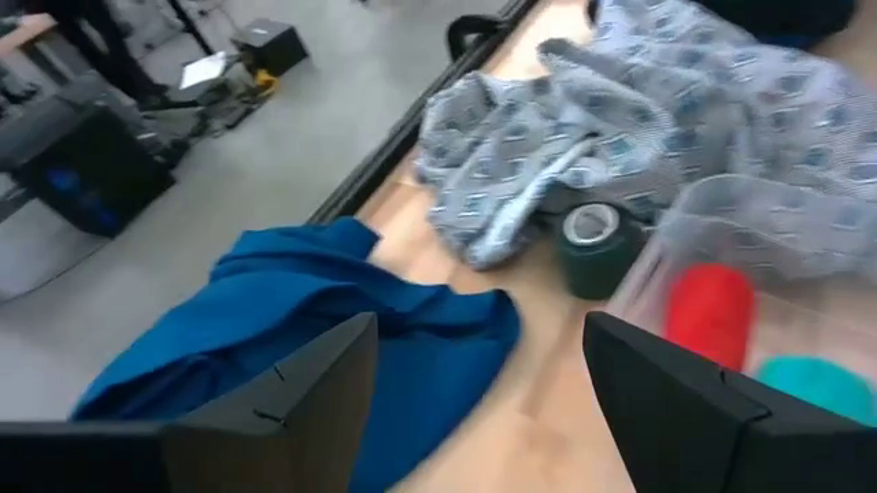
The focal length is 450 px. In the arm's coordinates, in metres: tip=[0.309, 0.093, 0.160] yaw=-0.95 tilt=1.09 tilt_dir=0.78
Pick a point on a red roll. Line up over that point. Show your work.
Red roll: pixel (710, 310)
Spot straight below the gripper: below the image
Offset right in the image: about 0.094 m
Offset up in the image: about 0.070 m
Image right, in the arm's axes = (cos(yaw), sin(yaw)) = (cos(-0.95), sin(-0.95)) = (0.582, -0.813)
Image up, in the arm's axes = (-sin(yaw), cos(yaw)) = (0.813, 0.582)
Move = offset right * image right + offset up * image up = 0.094 * (0.582, -0.813) + 0.070 * (0.813, 0.582) = (0.112, -0.036) m
Goal = tip + move = (0.309, 0.093) + (0.112, -0.036) = (0.421, 0.057) m
Length of the move = sqrt(0.112^2 + (-0.036)^2) = 0.118 m
Lined up before moving (within 0.02 m)? 0.118 >= 0.02, so no
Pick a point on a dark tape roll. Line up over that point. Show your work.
Dark tape roll: pixel (600, 238)
Spot straight below the gripper: below the image
Offset right in the image: about 0.052 m
Offset up in the image: about 0.126 m
Image right, in the arm's axes = (cos(yaw), sin(yaw)) = (cos(-0.95), sin(-0.95)) = (0.582, -0.813)
Image up, in the arm's axes = (-sin(yaw), cos(yaw)) = (0.813, 0.582)
Move = offset right * image right + offset up * image up = 0.052 * (0.582, -0.813) + 0.126 * (0.813, 0.582) = (0.133, 0.031) m
Goal = tip + move = (0.309, 0.093) + (0.133, 0.031) = (0.442, 0.124) m
Length of the move = sqrt(0.133^2 + 0.031^2) = 0.137 m
Lined up before moving (within 0.02 m)? 0.137 >= 0.02, so no
